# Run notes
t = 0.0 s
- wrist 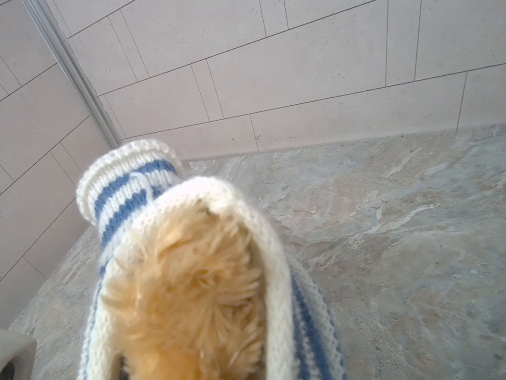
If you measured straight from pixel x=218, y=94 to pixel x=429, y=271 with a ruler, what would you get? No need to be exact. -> 47 cm
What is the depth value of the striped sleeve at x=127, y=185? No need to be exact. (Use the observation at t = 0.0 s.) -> 10 cm
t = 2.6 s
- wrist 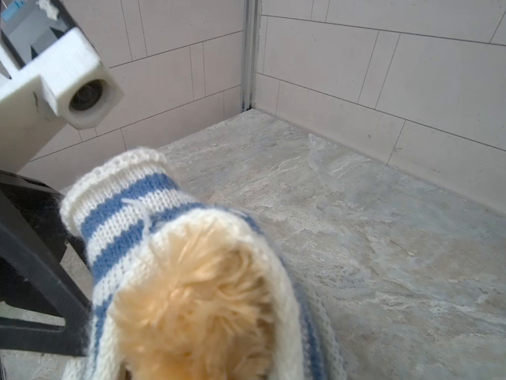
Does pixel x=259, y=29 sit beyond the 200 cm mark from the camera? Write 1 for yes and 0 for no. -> 0
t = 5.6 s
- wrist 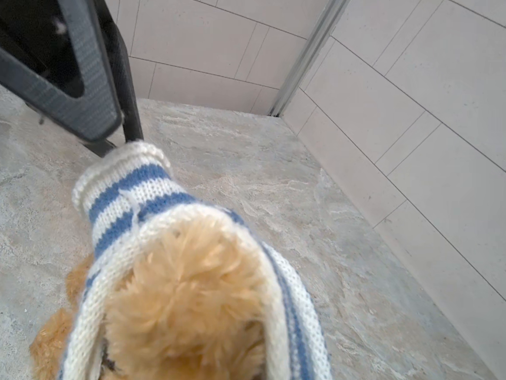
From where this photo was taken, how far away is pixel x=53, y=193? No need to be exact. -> 34 cm
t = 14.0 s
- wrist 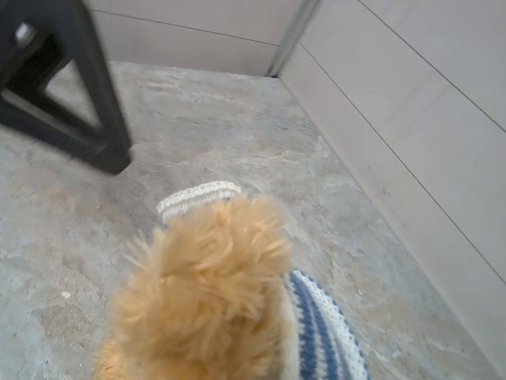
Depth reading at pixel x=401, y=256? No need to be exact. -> 59 cm
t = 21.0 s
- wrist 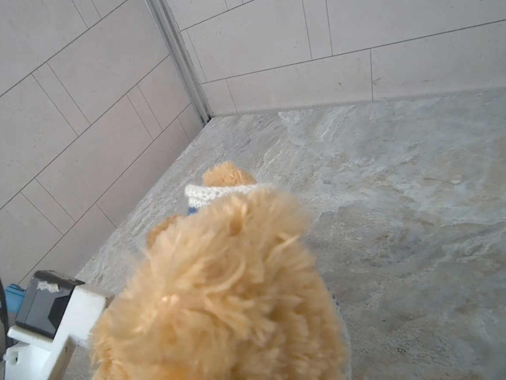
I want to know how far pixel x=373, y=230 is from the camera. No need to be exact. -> 39 cm
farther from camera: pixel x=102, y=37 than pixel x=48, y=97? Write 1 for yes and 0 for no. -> 1
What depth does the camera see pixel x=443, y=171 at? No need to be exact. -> 43 cm
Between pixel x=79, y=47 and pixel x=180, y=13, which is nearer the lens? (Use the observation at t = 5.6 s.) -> pixel x=79, y=47
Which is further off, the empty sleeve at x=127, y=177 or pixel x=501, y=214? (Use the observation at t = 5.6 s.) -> pixel x=501, y=214
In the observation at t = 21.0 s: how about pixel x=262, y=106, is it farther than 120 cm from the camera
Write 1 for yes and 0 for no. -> 0
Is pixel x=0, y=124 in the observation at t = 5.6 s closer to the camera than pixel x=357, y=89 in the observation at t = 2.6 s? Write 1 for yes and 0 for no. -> 1
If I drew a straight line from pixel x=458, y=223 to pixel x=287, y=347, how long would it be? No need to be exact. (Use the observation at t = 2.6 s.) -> 54 cm
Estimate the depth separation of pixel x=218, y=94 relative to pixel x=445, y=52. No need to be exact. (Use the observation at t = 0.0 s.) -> 12 cm
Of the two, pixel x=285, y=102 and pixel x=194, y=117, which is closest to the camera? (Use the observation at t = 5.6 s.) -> pixel x=194, y=117
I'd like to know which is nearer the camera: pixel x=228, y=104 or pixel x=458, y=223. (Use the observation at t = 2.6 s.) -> pixel x=458, y=223
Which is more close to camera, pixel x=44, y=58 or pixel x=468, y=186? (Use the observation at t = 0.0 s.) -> pixel x=468, y=186
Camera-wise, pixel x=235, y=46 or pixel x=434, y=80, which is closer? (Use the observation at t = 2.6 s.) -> pixel x=434, y=80
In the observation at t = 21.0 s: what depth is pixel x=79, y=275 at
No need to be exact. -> 50 cm
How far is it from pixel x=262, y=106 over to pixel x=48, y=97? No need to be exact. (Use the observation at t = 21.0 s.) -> 47 cm
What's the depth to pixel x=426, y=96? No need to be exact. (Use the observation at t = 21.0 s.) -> 56 cm
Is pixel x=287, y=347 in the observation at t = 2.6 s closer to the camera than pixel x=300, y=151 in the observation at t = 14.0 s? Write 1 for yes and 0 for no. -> 1
